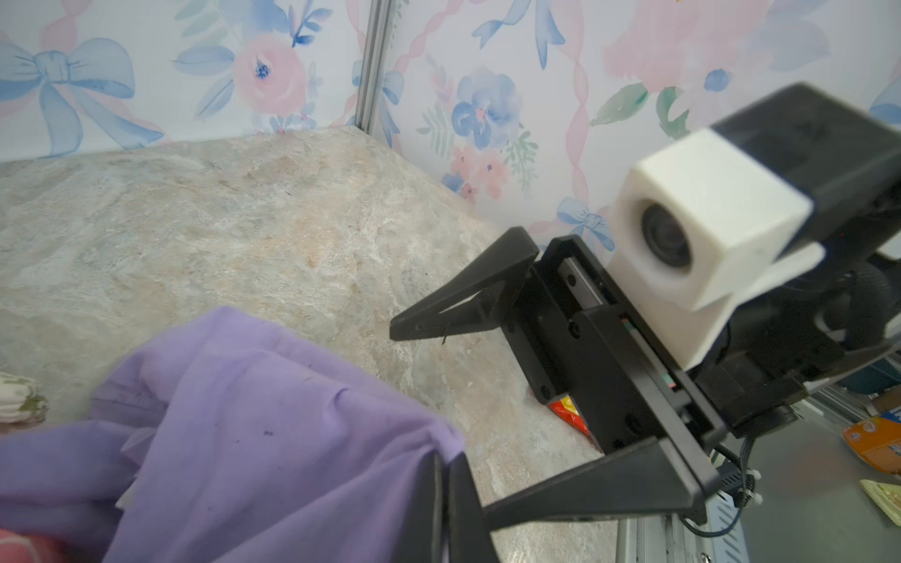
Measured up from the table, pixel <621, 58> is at 30.0 cm.
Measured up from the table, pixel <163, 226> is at 0.0 cm.
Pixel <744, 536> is 0.0 cm above the table.
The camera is 27.8 cm above the table.
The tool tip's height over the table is 18.3 cm.
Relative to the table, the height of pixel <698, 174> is 26.9 cm.
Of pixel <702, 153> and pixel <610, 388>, pixel <702, 153> is higher.
